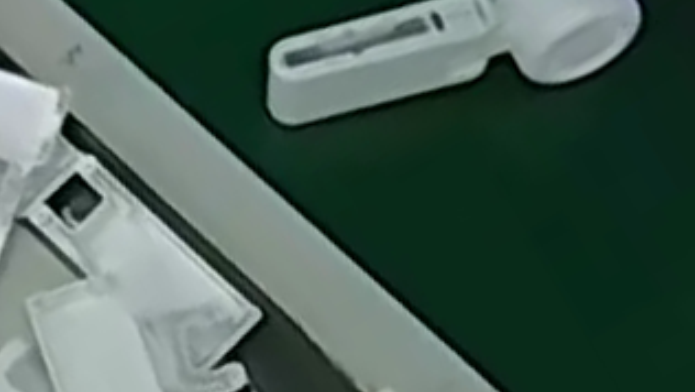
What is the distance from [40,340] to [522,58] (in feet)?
0.840

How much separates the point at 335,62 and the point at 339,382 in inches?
5.79

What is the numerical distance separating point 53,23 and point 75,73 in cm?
2.8

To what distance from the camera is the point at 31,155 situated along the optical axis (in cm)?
64.1

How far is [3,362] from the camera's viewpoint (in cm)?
58.5

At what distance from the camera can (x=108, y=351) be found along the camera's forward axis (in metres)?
0.585

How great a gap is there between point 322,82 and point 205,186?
0.227 feet

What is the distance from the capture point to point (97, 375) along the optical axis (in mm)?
580

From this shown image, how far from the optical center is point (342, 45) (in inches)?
26.55

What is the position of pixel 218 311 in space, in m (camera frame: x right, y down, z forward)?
(-0.053, 0.047, 0.618)

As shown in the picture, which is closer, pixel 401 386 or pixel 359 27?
pixel 401 386

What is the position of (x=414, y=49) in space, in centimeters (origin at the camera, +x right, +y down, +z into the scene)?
(2.9, -6.5, 67.9)

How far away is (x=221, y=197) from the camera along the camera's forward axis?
26.38 inches

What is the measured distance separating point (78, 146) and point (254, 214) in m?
0.083

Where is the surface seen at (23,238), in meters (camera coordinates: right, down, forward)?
(-0.137, 0.018, 0.629)

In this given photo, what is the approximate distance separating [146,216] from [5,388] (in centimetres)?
10.5

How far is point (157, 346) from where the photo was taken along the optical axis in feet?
1.998

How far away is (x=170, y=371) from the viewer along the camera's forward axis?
60.5cm

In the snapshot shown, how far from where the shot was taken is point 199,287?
2.055 feet
